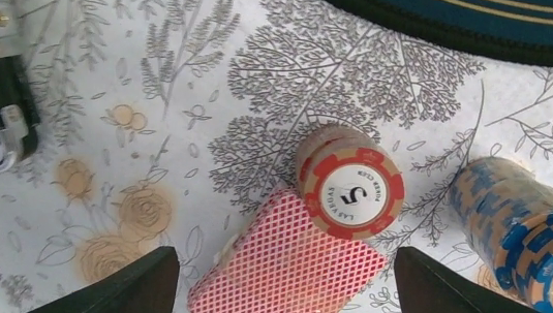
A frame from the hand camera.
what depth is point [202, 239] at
23.9 cm.
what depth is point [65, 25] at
21.0 cm.
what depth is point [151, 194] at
23.3 cm.
